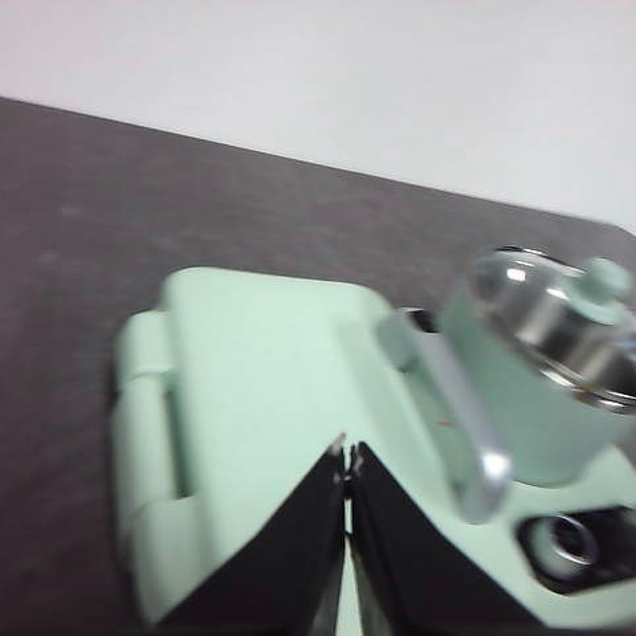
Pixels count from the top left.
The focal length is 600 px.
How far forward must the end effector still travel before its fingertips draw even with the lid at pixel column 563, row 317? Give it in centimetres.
Looks like 27.3 centimetres.
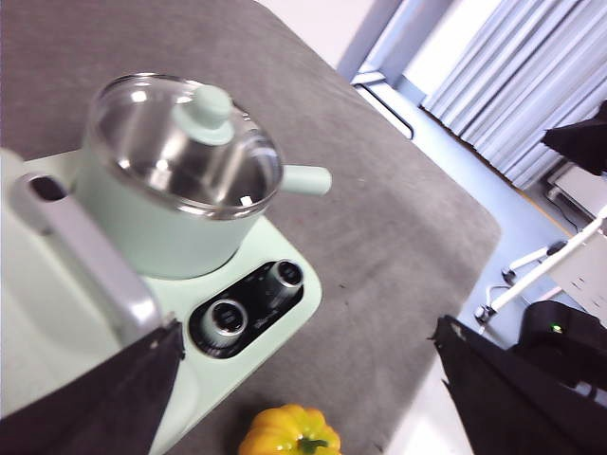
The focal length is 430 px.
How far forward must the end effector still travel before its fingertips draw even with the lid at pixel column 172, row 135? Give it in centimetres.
Looks like 23.9 centimetres.
